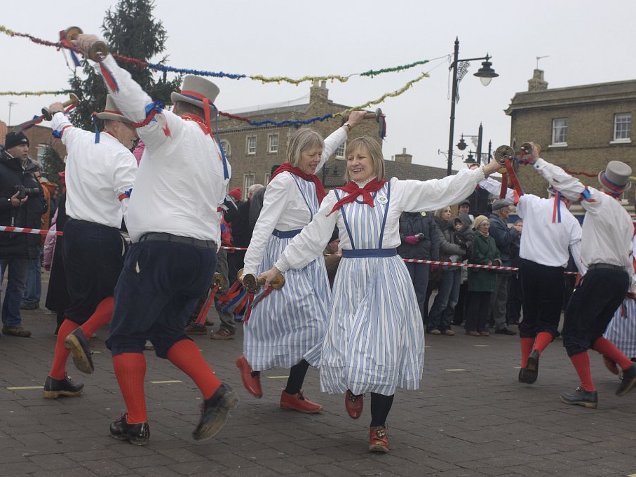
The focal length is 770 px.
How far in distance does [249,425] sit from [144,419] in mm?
912

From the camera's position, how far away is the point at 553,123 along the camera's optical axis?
44.5 meters

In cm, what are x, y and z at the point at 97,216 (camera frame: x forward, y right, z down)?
(540, -155, -16)

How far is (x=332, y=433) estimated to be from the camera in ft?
16.4

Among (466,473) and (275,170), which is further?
(275,170)

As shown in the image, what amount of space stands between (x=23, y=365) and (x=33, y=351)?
0.79 m

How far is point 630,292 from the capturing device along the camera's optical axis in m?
7.42

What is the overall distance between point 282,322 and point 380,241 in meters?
1.10

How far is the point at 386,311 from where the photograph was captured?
184 inches

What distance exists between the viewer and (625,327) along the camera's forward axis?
7845mm

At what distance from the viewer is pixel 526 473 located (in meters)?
4.28

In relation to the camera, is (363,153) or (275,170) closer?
(363,153)

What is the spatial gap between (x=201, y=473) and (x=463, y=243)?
344 inches

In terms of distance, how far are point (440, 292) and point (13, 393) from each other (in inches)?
300

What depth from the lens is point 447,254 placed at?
39.4ft

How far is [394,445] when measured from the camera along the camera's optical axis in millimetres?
4751

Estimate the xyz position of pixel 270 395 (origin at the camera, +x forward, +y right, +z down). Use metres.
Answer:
(6.08, -0.38, 1.24)

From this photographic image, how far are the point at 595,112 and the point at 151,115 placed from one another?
42444 mm

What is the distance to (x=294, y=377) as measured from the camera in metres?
5.63

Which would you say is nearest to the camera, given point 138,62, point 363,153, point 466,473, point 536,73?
point 466,473

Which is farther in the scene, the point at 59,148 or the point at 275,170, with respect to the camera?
the point at 59,148

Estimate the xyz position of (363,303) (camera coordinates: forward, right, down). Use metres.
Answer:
(4.73, 0.28, 0.40)

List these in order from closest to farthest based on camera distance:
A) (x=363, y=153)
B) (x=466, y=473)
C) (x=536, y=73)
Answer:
1. (x=466, y=473)
2. (x=363, y=153)
3. (x=536, y=73)
